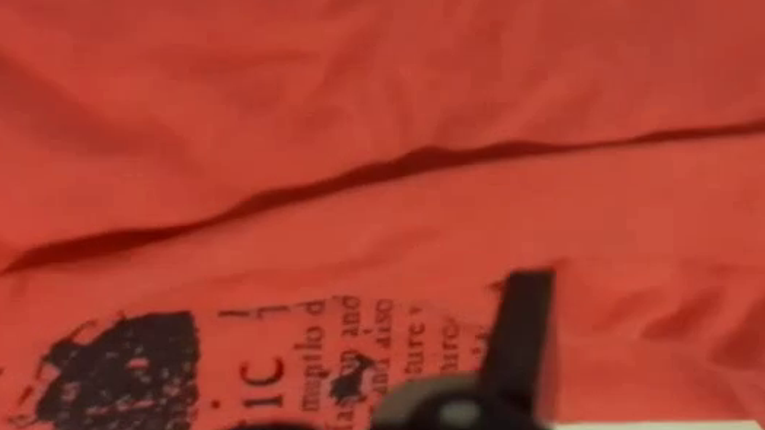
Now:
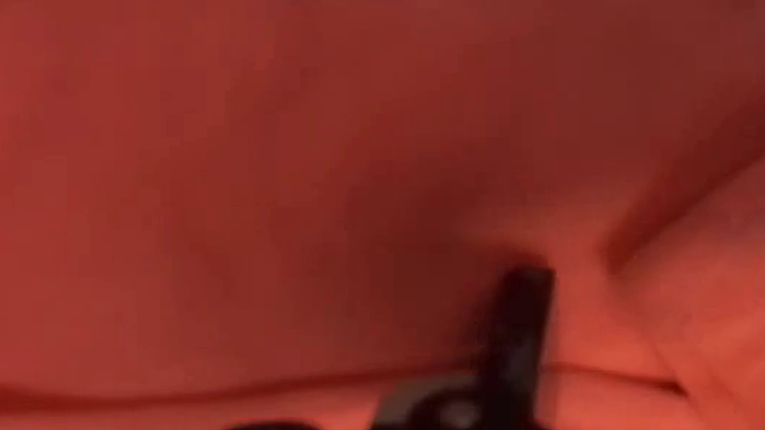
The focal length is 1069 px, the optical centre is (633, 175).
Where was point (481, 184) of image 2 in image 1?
[745, 7]
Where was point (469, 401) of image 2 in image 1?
on the gripper
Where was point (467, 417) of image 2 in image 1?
on the gripper
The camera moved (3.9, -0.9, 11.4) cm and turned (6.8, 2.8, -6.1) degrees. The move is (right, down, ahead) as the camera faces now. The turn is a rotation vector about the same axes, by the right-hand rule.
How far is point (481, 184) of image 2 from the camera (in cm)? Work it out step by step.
Same point in image 1: (745, 7)
Lens distortion: small
Corrected for the turn = (745, 7) rotated by (-6.8, -2.8, 6.1) degrees = (702, 145)
Parallax in x = 702 − 481 = 221 px
Pixels from centre = 702 − 633 = 69 px
Depth = (focal length × move right − pixels from centre × move ahead) / parallax = (1069 × 3.9 − 69 × 11.4) / 221 = (4169.1 − 786.6) / 221 = 3382.5 / 221 = 15.3 cm
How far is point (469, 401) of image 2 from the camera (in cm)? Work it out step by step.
Same point in image 1: it moves with the camera, so can't triangulate
Depth ≈ 11.7 cm
